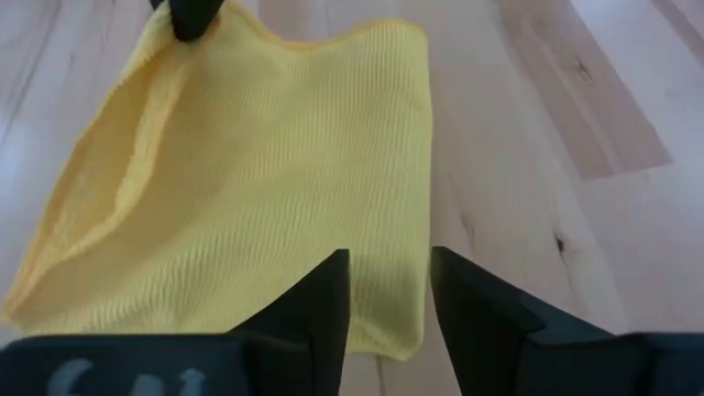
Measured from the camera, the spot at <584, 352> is 0.04 meters away.
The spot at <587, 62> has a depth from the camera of 0.17 meters.
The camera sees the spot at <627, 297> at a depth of 0.12 meters.
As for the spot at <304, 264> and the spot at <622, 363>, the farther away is the spot at <304, 264>.
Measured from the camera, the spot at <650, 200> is 0.13 meters away.
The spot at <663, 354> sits 0.03 meters from the camera.
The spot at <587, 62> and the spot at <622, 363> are 0.17 meters apart.
